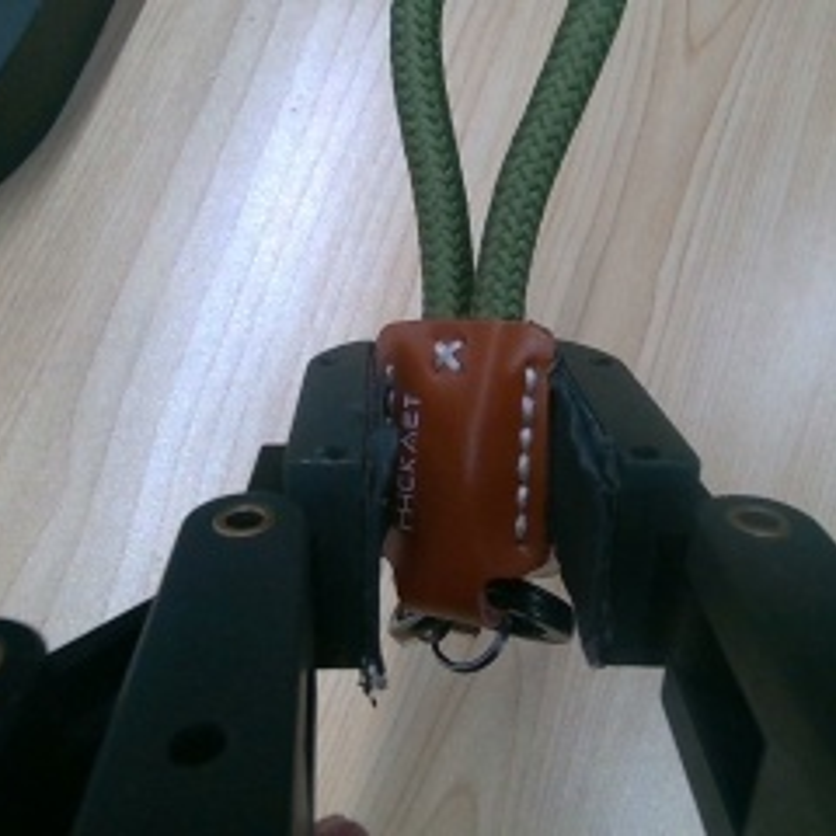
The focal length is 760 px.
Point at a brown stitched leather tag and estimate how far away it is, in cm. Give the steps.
Location: (465, 367)
Endpoints: (465, 322), (465, 625)
Size in the image = 625 - 322 = 303 px
Real size ≈ 3.8 cm
Depth = focal length * real size / size in the image = 760 * 3.8 / 303 = 9.5 cm
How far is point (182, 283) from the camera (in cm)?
20.7
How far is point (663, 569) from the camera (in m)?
0.080
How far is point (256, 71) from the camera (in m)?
0.218
